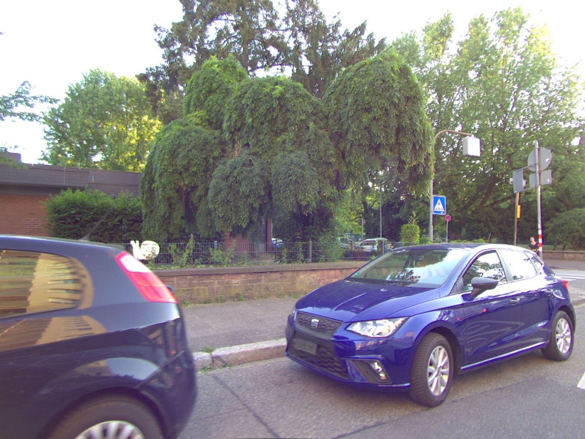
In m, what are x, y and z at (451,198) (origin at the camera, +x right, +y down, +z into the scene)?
(12.84, -1.68, 29.83)

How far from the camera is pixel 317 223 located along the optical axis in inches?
415

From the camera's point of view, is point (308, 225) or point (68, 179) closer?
point (308, 225)

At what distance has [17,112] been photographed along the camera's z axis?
912cm

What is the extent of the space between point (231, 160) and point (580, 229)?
25.2 m

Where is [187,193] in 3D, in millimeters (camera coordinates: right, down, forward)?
(-2899, -687, 9785)

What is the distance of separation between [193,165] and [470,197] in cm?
3257

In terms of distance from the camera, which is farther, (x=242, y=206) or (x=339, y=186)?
(x=339, y=186)

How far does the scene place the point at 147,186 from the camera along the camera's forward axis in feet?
32.3

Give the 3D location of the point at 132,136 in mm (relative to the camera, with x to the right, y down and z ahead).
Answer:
(-18666, -9311, 41098)

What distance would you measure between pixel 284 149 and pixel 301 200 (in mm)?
1306

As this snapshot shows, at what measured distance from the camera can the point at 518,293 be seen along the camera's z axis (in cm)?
416

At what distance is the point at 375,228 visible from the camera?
41.6m

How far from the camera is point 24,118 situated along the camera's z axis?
984 centimetres

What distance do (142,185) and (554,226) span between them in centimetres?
2622

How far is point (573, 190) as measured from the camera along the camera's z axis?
29462 mm

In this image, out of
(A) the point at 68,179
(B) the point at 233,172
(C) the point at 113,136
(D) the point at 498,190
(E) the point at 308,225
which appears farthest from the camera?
(C) the point at 113,136

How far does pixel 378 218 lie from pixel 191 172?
101ft

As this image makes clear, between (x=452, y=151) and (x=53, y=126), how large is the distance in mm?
44667

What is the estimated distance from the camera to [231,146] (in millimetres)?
9243

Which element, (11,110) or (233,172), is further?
(11,110)

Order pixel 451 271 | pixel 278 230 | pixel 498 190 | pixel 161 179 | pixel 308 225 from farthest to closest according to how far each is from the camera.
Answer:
pixel 498 190, pixel 278 230, pixel 308 225, pixel 161 179, pixel 451 271

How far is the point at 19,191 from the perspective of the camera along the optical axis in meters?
14.0
